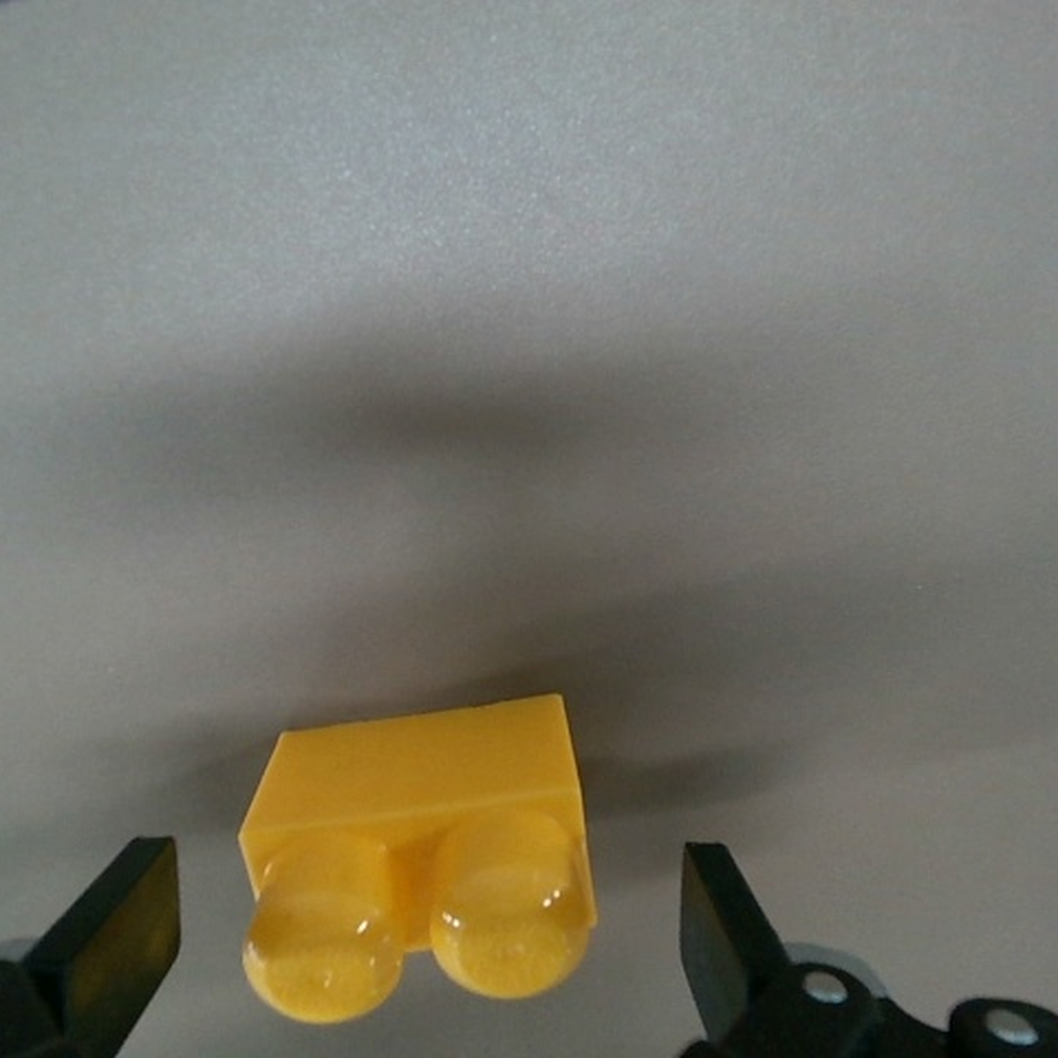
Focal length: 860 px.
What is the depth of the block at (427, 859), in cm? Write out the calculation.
Actual size ≈ 6.1 cm
Edges: (252, 882), (584, 839)
Size in pixels = sqrt((584 - 252)^2 + (882 - 839)^2) = 335 px
Depth = focal length * actual size / size in pixels = 860 * 6.1 / 335 = 15.7 cm
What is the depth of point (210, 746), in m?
0.19
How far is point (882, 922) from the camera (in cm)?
20.5
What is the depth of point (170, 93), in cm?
15.1
